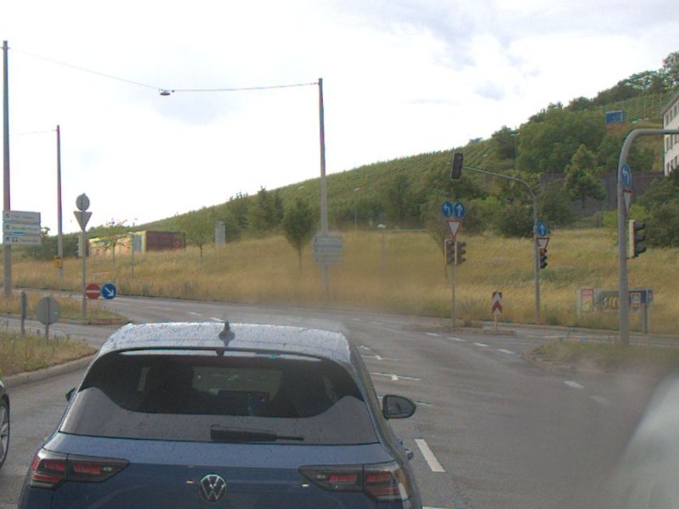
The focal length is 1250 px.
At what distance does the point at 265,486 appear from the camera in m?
4.72

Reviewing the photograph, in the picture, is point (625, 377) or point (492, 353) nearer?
point (625, 377)

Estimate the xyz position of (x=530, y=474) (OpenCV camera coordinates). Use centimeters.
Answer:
(189, 209, 1254)

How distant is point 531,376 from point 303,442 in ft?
70.8

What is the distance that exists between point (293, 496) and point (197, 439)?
422 mm

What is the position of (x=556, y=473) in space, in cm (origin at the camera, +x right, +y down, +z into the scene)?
(216, 208, 1262)

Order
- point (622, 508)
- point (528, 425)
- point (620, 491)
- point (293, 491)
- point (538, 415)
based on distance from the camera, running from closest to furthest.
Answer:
point (293, 491) → point (622, 508) → point (620, 491) → point (528, 425) → point (538, 415)

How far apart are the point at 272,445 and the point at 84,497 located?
76 centimetres

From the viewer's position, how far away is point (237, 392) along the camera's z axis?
193 inches

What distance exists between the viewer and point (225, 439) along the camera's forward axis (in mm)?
4744

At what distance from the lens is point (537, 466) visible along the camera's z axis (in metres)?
13.2

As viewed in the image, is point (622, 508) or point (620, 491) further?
point (620, 491)

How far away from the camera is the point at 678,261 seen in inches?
3110

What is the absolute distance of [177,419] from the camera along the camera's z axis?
4686mm

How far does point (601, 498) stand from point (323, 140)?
190ft

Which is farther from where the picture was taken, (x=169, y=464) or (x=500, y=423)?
(x=500, y=423)

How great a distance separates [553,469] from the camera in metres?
13.0

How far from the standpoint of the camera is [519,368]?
27.7m

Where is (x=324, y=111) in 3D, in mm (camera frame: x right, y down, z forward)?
(-885, -7402, 68590)

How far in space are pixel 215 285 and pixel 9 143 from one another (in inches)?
954

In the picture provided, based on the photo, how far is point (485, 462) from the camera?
13.1 metres

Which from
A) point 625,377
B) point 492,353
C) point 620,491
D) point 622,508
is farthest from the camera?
point 492,353

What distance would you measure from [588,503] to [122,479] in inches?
270
